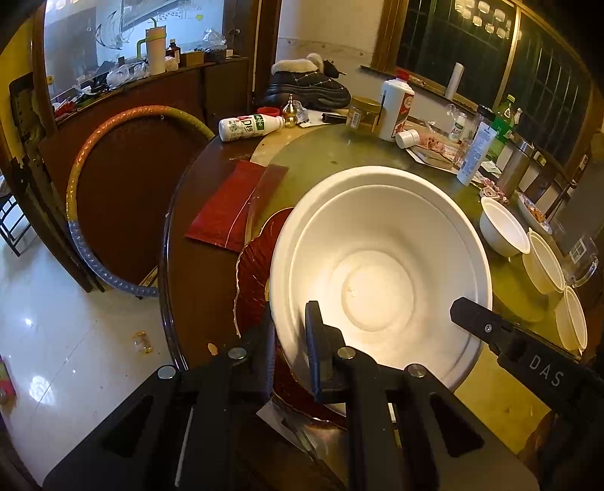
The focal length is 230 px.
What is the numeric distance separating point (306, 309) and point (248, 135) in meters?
0.43

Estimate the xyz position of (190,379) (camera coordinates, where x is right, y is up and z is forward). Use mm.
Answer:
(-35, -46, 67)

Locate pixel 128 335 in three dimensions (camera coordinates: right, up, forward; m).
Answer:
(-0.760, -0.410, 0.838)

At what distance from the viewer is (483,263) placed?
12.2 cm

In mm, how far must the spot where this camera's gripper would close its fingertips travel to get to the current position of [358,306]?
57

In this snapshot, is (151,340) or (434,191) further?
(151,340)

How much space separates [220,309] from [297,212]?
15.0cm

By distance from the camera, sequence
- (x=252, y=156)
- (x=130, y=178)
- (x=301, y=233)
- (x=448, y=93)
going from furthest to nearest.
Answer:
1. (x=448, y=93)
2. (x=130, y=178)
3. (x=252, y=156)
4. (x=301, y=233)

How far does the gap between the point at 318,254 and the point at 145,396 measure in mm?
122

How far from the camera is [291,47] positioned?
1.35m

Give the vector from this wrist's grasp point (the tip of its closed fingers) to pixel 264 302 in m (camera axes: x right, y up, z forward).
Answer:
(-0.018, -0.003, 0.026)

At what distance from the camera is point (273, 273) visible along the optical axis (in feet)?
0.36

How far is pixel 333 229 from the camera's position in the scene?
15.0 cm

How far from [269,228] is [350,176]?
0.08m

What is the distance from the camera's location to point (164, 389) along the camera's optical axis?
56 mm

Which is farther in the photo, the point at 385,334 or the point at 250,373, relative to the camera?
the point at 385,334

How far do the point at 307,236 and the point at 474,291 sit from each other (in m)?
0.13

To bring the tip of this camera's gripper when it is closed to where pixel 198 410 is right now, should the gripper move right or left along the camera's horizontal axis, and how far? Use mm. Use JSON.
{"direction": "left", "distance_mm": 25}

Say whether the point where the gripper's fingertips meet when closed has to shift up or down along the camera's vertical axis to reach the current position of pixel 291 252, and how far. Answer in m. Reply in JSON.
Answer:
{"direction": "up", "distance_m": 0.032}

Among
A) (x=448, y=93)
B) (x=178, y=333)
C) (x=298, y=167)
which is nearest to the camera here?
(x=178, y=333)

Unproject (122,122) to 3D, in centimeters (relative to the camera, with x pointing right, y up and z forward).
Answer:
(-69.6, 51.6, 67.1)

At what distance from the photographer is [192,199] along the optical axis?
0.32 metres

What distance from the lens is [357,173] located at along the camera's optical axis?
0.444ft

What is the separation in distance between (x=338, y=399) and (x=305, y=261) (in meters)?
0.08

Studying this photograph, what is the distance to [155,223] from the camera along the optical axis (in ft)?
3.41

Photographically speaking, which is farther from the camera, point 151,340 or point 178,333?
point 151,340

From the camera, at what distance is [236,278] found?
0.15 meters
